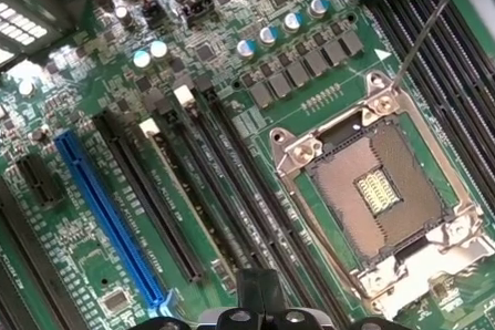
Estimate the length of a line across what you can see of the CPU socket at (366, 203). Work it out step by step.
Physical size ≈ 7.8 cm
Opposite edges: (313, 235), (447, 155)
Size in pixels = √((447 − 313)² + (235 − 155)²) = 156 px
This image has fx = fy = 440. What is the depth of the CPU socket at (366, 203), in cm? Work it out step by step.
Depth = focal length × physical size / size in pixels = 440 × 7.8 / 156 = 22.0 cm
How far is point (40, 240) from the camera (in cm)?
20.8
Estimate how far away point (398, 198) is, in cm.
21.3
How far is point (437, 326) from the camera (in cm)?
21.0
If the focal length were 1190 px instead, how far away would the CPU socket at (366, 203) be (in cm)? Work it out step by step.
Depth = focal length × physical size / size in pixels = 1190 × 7.8 / 156 = 59.5 cm
